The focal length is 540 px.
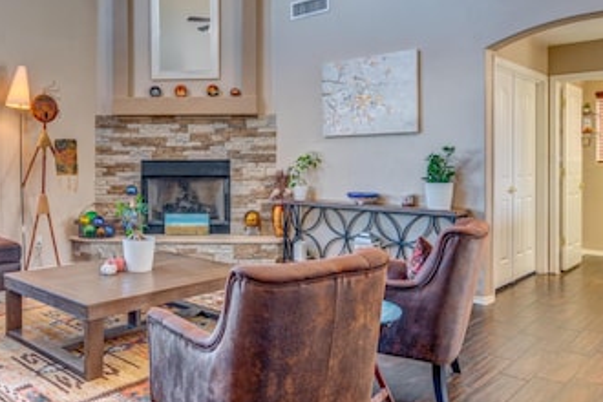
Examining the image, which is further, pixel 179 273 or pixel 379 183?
pixel 379 183

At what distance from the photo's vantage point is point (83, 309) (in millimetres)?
2814

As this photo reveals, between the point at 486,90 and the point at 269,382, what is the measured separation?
12.8 feet

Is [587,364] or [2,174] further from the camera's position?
[2,174]

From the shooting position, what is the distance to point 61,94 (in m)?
5.64

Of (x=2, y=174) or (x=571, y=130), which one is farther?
(x=571, y=130)

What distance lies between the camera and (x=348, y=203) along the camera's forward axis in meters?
5.62

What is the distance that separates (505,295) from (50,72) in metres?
5.09

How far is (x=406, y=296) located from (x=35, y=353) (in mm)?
2259

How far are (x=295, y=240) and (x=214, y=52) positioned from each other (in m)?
2.38

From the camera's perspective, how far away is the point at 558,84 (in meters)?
6.43

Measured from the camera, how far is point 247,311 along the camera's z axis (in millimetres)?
1735

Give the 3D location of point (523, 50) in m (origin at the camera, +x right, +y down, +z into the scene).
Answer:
(2.11, -1.50, 5.75)

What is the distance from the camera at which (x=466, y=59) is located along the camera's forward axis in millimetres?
5048

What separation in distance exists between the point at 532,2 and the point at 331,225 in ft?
9.11

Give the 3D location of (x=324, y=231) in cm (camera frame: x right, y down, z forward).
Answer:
(21, 32, 616)

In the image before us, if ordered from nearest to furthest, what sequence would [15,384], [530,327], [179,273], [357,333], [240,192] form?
[357,333]
[15,384]
[179,273]
[530,327]
[240,192]

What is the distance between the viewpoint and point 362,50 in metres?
5.63

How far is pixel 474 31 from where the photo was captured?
16.4 ft

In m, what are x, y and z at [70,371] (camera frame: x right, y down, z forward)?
(-1.34, 0.99, 3.02)

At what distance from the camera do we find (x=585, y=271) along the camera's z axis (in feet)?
22.0

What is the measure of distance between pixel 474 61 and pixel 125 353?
377 cm

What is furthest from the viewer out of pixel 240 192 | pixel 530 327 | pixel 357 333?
pixel 240 192
